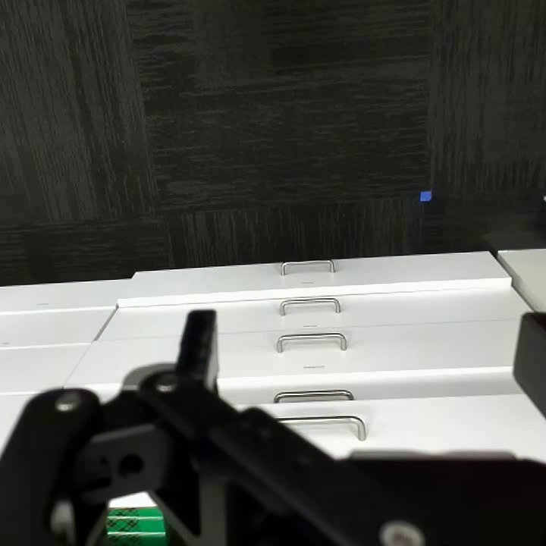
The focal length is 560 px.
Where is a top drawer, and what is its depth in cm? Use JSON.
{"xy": [431, 271], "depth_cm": 111.2}
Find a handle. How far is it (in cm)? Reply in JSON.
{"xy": [293, 336], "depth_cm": 91.2}
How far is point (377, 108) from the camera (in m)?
1.196
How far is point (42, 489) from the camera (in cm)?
8.5
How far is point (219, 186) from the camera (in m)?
1.283
